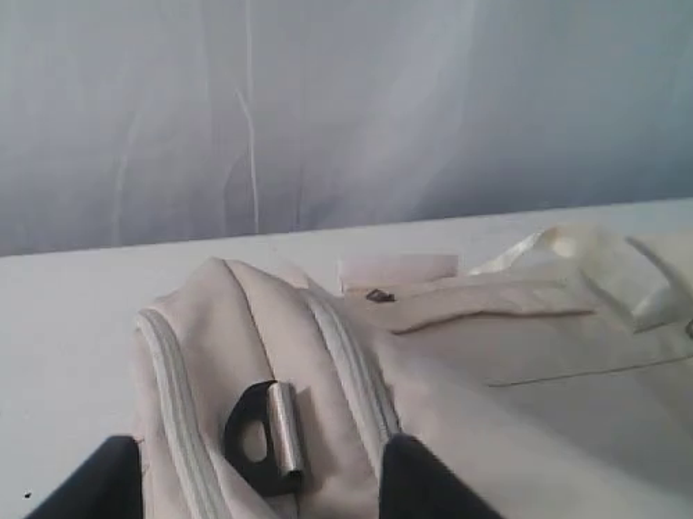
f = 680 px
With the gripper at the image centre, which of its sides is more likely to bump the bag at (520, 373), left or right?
right

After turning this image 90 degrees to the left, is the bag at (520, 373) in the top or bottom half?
top

